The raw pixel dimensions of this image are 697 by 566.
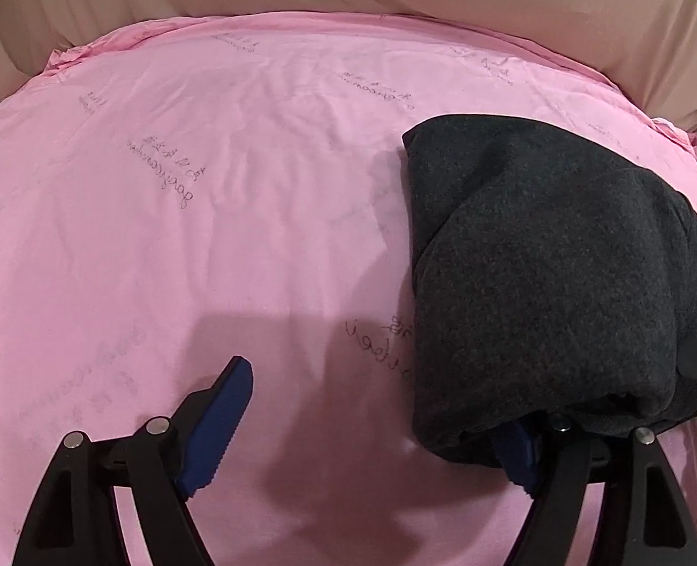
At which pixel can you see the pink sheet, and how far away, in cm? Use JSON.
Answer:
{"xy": [171, 241], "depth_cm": 15.9}

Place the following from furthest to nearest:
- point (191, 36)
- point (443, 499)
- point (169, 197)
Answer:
point (191, 36)
point (169, 197)
point (443, 499)

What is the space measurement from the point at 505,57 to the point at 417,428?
50.8 cm

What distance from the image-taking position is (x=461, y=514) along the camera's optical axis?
0.100m

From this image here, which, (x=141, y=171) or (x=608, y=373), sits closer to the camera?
(x=608, y=373)

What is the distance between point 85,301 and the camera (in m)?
0.134

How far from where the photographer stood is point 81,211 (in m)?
0.166

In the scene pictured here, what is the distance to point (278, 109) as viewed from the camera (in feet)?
0.781

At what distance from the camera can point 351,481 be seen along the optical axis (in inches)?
4.21

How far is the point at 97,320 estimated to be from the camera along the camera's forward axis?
0.130 meters

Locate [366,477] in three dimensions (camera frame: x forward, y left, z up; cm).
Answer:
(10.8, -0.6, -7.4)

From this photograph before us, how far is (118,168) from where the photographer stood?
190 mm

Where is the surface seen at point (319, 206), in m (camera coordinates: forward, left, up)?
(0.180, 0.016, 0.043)

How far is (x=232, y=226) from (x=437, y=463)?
0.495ft

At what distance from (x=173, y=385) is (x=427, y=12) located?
1.736 ft

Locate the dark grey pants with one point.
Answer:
(562, 273)

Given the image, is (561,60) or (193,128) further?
(561,60)

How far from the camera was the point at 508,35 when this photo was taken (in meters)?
0.360

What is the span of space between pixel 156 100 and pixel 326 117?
0.597ft
